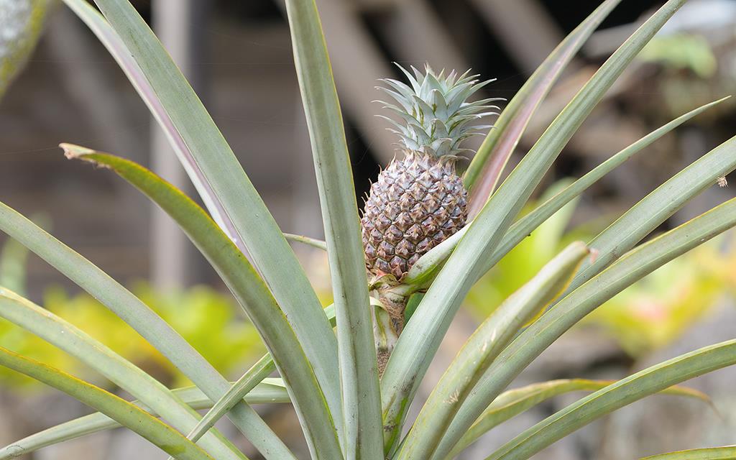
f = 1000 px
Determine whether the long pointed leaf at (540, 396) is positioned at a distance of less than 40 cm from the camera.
No.

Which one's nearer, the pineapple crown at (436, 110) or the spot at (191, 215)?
spot at (191, 215)

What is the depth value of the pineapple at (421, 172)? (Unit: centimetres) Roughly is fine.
97

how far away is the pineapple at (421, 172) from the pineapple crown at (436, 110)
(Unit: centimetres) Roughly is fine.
6

